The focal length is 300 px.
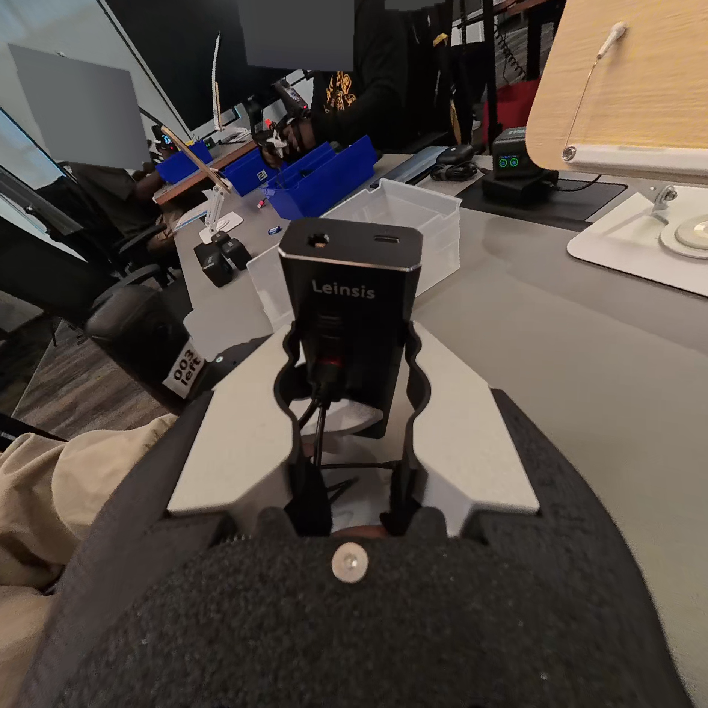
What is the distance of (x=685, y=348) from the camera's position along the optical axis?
0.871ft

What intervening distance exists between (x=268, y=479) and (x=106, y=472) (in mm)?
335

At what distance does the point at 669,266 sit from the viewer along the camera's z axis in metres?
0.318

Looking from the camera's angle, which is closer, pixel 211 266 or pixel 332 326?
pixel 332 326

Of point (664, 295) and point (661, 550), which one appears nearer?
point (661, 550)

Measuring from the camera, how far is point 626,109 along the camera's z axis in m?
0.261

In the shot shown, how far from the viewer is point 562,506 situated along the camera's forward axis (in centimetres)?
6.1

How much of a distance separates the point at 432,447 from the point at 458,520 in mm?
16

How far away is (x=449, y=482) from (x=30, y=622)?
392mm

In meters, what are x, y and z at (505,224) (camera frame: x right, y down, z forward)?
(0.242, -0.207, 0.481)

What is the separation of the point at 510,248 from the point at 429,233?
0.144 metres

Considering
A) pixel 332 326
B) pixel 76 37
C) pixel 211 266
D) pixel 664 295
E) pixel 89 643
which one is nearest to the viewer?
pixel 89 643

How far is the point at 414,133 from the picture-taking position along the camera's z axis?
113.2cm

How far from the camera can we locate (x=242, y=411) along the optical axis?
8.4 centimetres

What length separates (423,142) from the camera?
3.563 ft

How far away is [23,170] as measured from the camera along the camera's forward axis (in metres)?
3.603

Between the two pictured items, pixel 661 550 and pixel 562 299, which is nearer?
pixel 661 550

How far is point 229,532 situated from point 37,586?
43.7 centimetres

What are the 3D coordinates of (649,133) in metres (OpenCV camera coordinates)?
(0.247, -0.185, 0.252)

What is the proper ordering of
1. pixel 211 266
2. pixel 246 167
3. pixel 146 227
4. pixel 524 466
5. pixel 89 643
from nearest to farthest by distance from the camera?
pixel 89 643 < pixel 524 466 < pixel 211 266 < pixel 246 167 < pixel 146 227

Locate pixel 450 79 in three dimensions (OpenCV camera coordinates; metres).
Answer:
(0.343, -0.971, 1.072)

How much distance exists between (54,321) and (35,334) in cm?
23.3

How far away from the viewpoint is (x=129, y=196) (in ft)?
5.963
